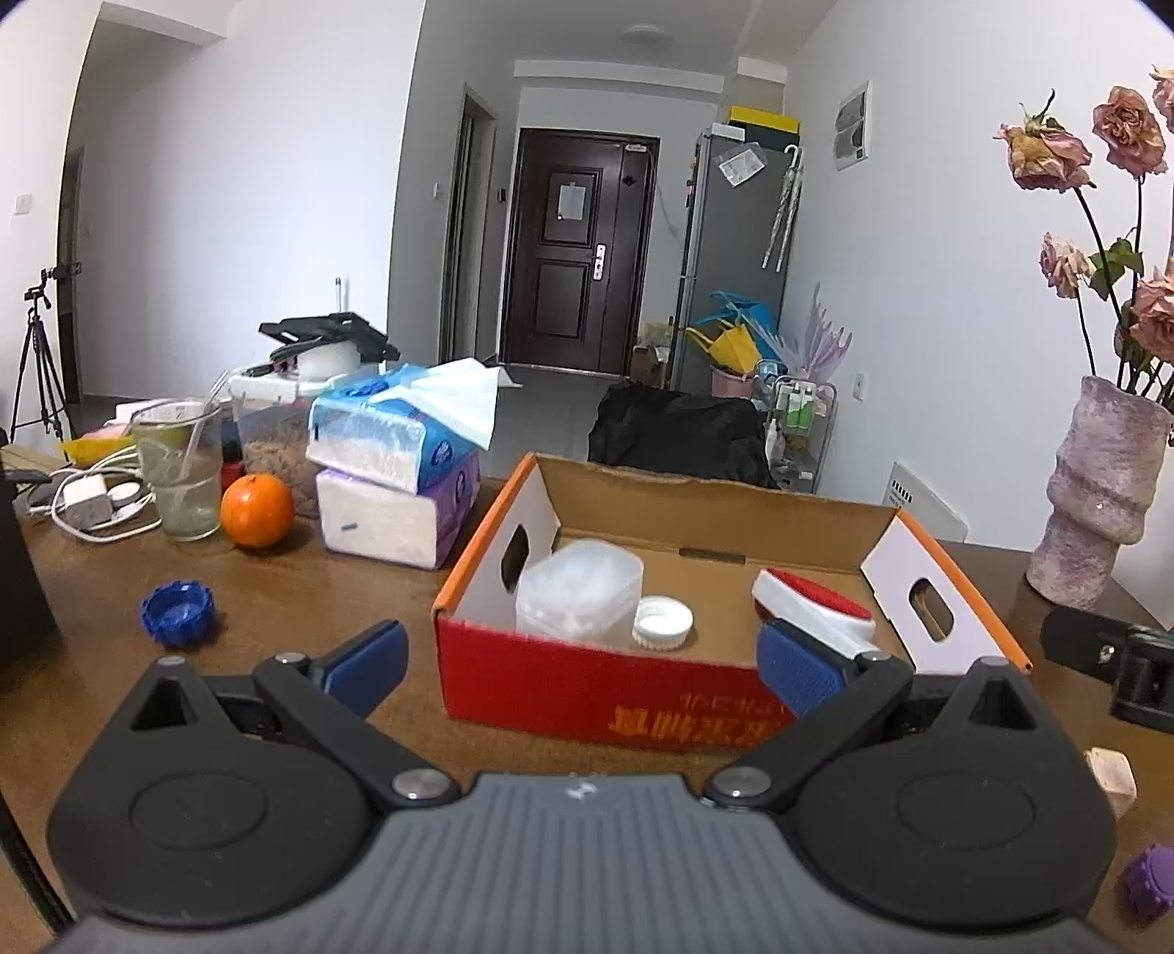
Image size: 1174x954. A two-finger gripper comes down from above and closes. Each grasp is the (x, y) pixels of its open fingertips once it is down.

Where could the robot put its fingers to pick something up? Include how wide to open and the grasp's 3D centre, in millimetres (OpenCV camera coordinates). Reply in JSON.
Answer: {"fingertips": [[134, 639], [230, 607]], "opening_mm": 76, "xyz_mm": [-266, 89, 284]}

